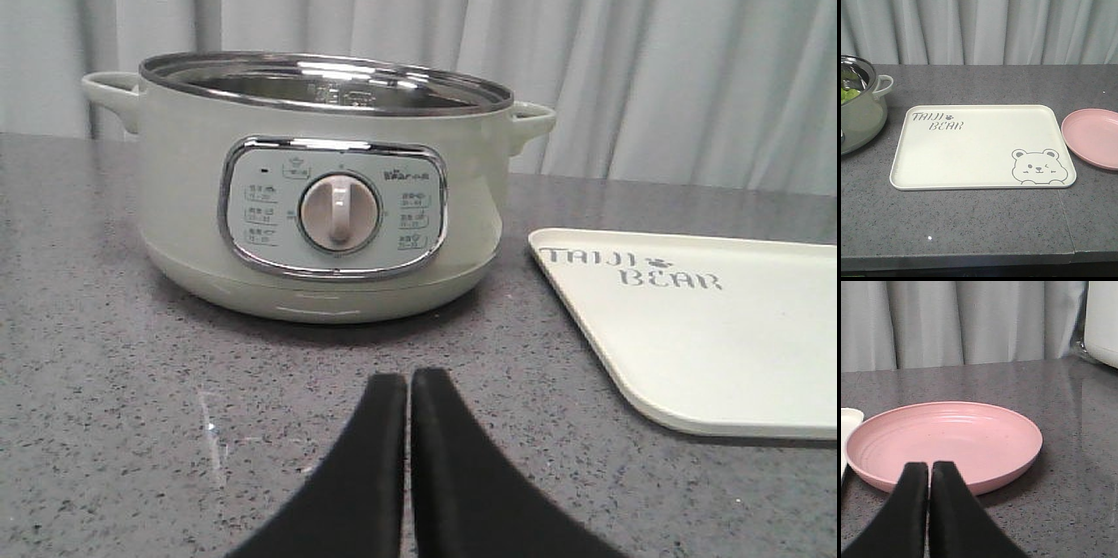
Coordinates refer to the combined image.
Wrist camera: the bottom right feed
[request] How far off is the pink plate at (944, 439) from whoever took this picture?
[a] 472 millimetres
[b] 324 millimetres
[c] 689 millimetres
[d] 222 millimetres
[reply] a
[request] How much lateral travel brings the tool tip in line with the pink plate at (944, 439)?
[reply] Right by 20 millimetres
